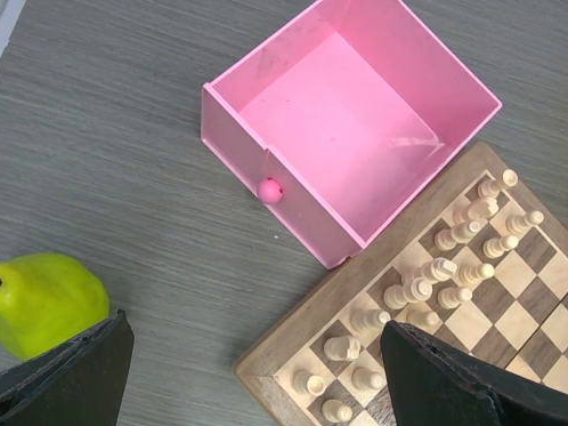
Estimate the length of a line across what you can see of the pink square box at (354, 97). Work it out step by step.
Physical size ~ 17.8 cm
Opposite edges: (256, 194), (427, 27)
Size in the image = sqrt((427 - 256)**2 + (194 - 27)**2) = 239 px
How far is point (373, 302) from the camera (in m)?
0.333
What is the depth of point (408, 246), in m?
0.346
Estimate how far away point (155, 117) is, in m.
0.353
